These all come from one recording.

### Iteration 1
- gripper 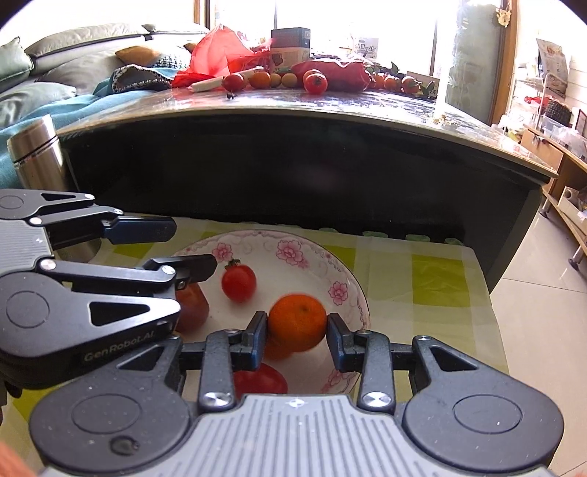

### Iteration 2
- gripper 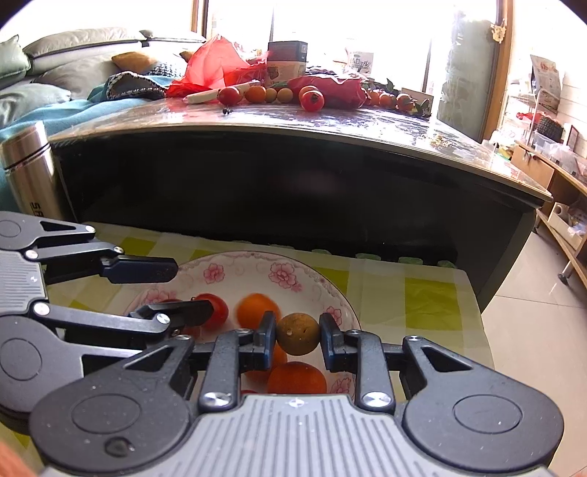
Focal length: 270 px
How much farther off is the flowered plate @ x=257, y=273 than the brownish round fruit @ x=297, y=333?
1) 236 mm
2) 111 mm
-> 2
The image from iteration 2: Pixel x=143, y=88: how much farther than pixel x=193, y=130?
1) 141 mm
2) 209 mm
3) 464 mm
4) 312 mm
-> 4
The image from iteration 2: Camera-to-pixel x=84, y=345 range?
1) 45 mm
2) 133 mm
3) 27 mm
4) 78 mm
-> 4
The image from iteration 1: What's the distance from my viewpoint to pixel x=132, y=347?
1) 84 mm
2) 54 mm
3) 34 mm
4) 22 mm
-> 1
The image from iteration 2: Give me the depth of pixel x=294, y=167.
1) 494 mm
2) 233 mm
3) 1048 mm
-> 2
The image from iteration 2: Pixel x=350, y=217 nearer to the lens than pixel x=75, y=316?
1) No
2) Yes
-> 1
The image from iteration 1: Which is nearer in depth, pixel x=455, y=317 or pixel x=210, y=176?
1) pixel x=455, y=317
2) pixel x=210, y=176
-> 1
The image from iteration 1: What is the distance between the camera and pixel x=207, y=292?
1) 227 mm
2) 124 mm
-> 1
